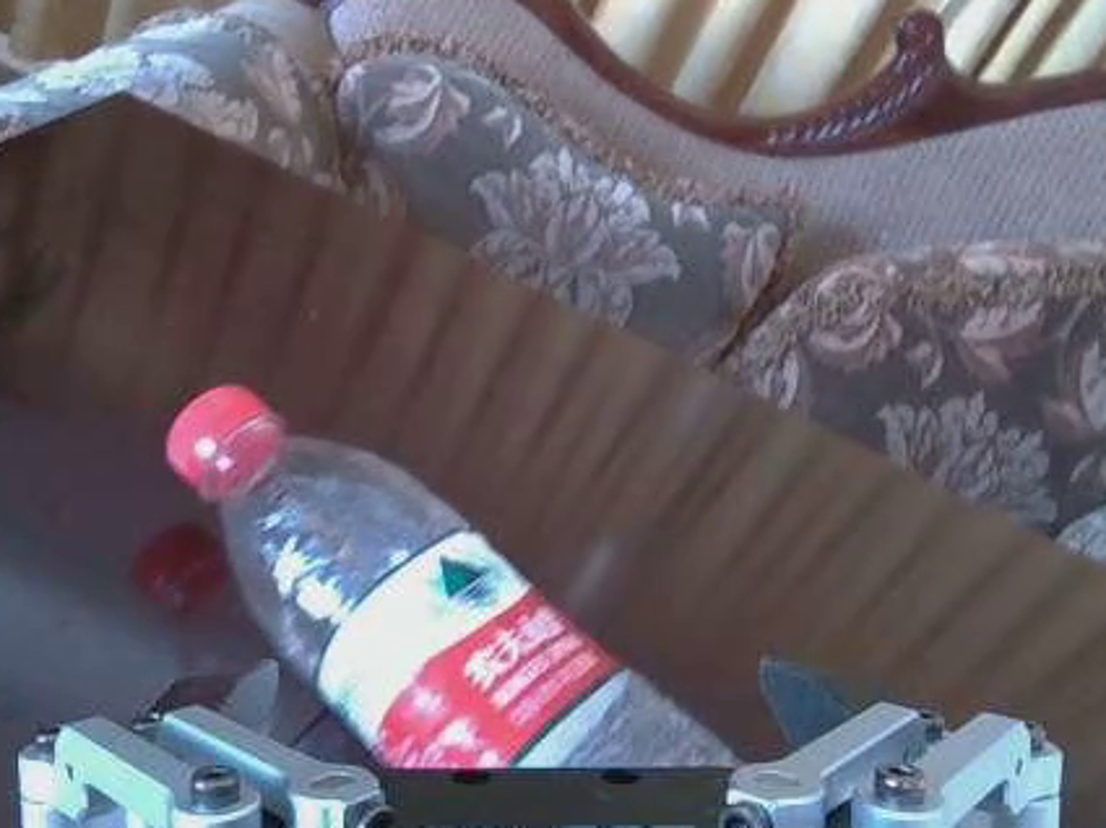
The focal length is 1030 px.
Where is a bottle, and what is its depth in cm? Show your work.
Position in the image: (370, 584)
Edge pixels: (343, 720), (490, 550)
Size in the image = sqrt((490 - 343)^2 + (720 - 550)^2) = 225 px
True size: about 5.8 cm
Distance from the camera = focal length * true size / size in the image = 1030 * 5.8 / 225 = 26.6 cm
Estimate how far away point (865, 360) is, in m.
1.438
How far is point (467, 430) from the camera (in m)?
0.436
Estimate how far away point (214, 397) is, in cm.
30.2
